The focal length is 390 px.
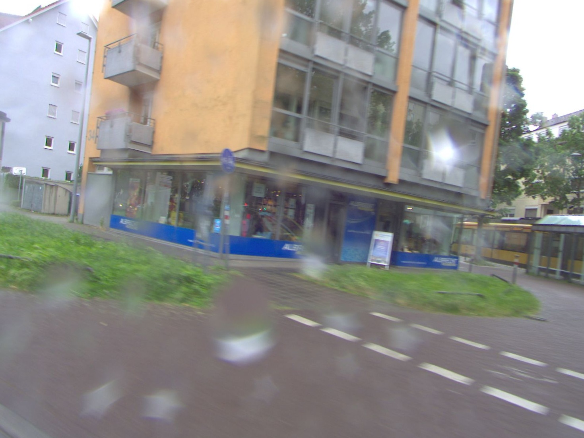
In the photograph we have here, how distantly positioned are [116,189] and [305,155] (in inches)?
356

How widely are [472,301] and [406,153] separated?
21.0 feet

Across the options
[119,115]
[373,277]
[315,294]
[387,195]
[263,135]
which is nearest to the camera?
[315,294]

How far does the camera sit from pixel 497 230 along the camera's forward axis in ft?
90.9

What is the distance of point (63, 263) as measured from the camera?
612 centimetres

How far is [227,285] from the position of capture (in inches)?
268

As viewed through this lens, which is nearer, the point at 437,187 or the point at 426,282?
the point at 426,282

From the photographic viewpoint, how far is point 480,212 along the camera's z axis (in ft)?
51.5

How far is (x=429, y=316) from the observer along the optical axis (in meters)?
7.66

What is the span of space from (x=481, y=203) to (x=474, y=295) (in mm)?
7786

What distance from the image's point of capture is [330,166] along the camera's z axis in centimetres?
1237

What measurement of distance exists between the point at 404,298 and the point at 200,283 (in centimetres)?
448

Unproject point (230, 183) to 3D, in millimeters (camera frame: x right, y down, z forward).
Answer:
(-1832, -1024, 11705)

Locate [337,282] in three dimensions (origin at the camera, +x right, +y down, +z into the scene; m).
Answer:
(1.14, 1.54, 9.78)

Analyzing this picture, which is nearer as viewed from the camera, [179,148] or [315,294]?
[315,294]

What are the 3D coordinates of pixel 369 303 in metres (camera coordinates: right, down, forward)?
(1.65, 1.73, 8.32)

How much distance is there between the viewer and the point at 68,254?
24.7 ft

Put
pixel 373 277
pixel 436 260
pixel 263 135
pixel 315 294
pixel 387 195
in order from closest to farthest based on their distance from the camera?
1. pixel 315 294
2. pixel 373 277
3. pixel 263 135
4. pixel 387 195
5. pixel 436 260

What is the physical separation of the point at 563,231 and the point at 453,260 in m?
6.31

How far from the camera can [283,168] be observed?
11245 millimetres

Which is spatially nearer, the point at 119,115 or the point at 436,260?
the point at 119,115

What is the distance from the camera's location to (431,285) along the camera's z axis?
32.8 feet

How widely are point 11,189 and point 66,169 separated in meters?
7.74
